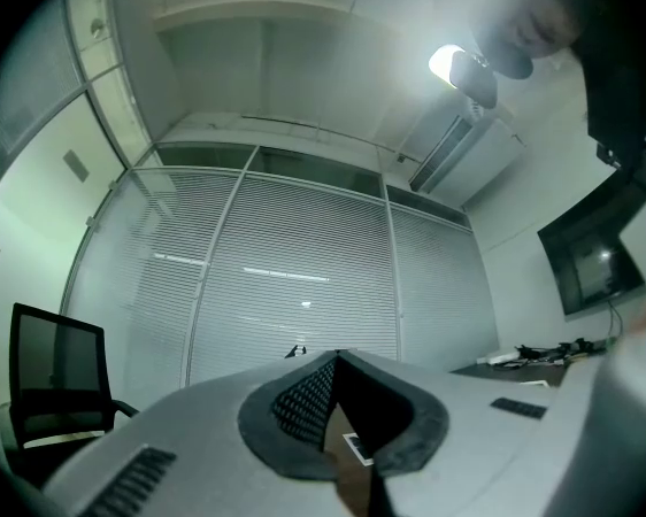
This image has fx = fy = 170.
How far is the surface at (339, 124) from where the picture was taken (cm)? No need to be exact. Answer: 182 centimetres
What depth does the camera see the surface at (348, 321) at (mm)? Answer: 1019 millimetres
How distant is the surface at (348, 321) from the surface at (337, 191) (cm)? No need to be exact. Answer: 105 centimetres
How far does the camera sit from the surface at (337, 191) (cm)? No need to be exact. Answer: 143 centimetres
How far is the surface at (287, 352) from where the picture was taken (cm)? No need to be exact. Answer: 87 centimetres
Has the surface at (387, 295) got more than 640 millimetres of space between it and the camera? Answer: yes
